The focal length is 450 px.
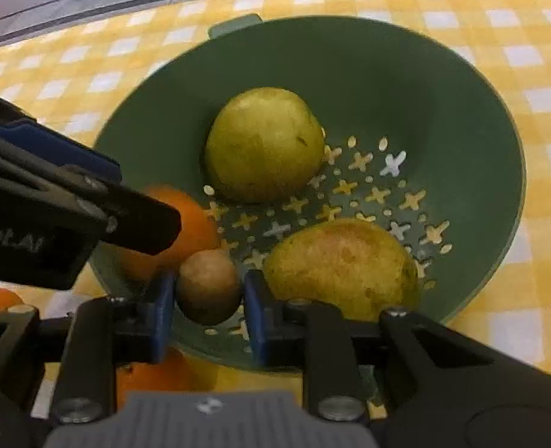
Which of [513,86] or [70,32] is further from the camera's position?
[70,32]

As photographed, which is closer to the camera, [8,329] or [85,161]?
[8,329]

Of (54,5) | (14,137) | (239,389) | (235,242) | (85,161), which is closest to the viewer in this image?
(14,137)

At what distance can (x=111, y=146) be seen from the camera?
20.8cm

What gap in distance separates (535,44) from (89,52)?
1.405 feet

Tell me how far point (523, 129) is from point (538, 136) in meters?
0.012

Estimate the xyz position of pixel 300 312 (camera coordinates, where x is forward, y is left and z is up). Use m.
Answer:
(0.102, -0.006, -0.020)

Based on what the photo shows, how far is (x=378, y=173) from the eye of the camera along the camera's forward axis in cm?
26.4

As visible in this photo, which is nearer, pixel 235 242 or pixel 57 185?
pixel 57 185

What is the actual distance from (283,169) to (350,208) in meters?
0.052

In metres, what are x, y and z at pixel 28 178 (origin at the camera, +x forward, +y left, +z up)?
(0.085, 0.052, 0.009)

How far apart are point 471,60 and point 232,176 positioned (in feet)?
0.715

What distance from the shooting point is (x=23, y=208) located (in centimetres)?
7.7

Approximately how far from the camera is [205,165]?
0.265 m

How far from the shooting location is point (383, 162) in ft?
0.867

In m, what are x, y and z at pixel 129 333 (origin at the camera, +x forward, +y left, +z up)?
(0.091, 0.031, -0.024)

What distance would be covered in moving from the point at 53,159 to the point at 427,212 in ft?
0.619

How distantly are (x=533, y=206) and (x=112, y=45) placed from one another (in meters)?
0.401

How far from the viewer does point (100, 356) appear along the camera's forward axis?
0.072m

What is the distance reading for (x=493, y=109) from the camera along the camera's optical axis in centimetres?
17.8

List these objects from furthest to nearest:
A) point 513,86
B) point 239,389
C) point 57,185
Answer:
1. point 513,86
2. point 239,389
3. point 57,185

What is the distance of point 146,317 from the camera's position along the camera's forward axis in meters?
0.098

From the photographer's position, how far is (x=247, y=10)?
402 mm
